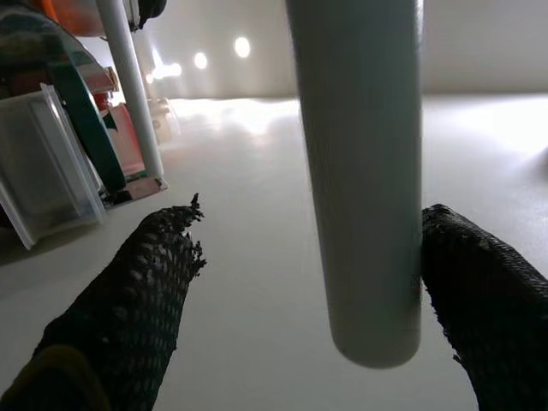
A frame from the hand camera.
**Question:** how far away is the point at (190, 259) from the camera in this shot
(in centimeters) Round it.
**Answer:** 9cm.

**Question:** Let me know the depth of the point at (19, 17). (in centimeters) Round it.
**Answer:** 91cm.

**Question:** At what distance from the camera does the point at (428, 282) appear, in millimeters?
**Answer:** 84mm.

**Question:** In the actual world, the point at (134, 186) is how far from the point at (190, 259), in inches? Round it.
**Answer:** 36in.

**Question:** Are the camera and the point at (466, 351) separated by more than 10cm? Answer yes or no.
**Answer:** No.

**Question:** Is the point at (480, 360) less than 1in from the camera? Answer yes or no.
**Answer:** No.

